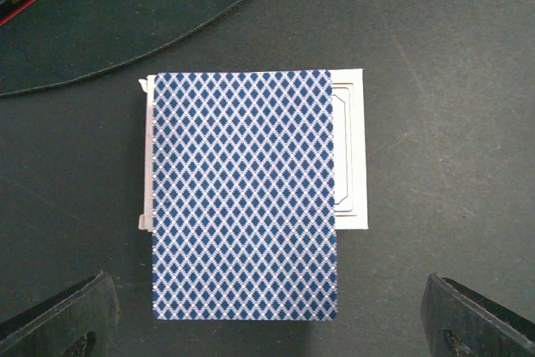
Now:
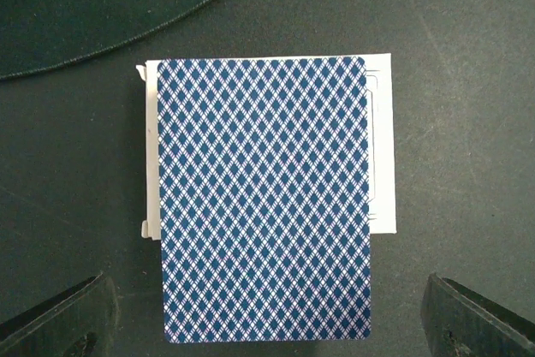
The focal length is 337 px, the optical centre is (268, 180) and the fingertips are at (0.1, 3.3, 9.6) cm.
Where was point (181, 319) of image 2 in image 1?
[168, 298]
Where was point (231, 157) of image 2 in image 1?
[215, 156]
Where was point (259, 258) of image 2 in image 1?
[237, 244]
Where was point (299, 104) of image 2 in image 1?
[274, 110]
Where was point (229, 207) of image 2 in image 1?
[213, 199]
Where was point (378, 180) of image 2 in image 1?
[351, 180]
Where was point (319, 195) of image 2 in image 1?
[291, 190]
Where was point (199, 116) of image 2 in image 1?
[188, 121]
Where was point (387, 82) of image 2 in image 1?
[359, 94]
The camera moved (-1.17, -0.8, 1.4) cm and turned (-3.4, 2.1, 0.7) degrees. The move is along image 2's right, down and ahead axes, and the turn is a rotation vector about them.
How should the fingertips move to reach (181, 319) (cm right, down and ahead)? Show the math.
Match in image 1: (168, 298)
Lens distortion: small
Corrected for the turn = (168, 298) rotated by (3.4, -2.1, -0.7) degrees = (158, 278)
Shift in y = 278 - 319 = -41 px
Pixels from centre = 278 - 180 = 98 px
Depth = (focal length · move down - pixels from centre · move ahead) / shift = (337 · (-0.8) - 98 · 1.4) / (-41) = (-269.6 - 137.2) / (-41) = -406.8 / (-41) = 9.9 cm
Right of the camera = (x - centre x) · depth / focal length = (181 - 268) · 9.9 / 337 = -2.6 cm
Down from the camera = (y - centre y) · depth / focal length = (319 - 180) · 9.9 / 337 = 4.1 cm
From the fingertips = (right, down, depth) - fingertips = (-2.6, 4.1, 9.9) - (0.1, 3.3, 9.6) = (-2.7, 0.8, 0.3) cm
Between the fingers? maybe
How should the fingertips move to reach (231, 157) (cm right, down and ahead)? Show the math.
Match in image 1: (215, 156)
Lens distortion: small
Corrected for the turn = (215, 156) rotated by (3.4, -2.1, -0.7) degrees = (201, 136)
Shift in x = 201 - 231 = -30 px
Pixels from centre = 201 - 268 = -67 px
Depth = (focal length · move right - pixels from centre · move ahead) / shift = (337 · (-1.17) - (-67) · 1.4) / (-30) = (-394.29 - (-93.8)) / (-30) = -300.49 / (-30) = 10.0 cm
Right of the camera = (x - centre x) · depth / focal length = (231 - 268) · 10.0 / 337 = -1.1 cm
Down from the camera = (y - centre y) · depth / focal length = (157 - 180) · 10.0 / 337 = -0.7 cm
From the fingertips = (right, down, depth) - fingertips = (-1.1, -0.7, 10.0) - (0.1, 3.3, 9.6) = (-1.2, -4.0, 0.4) cm
Between the fingers? no
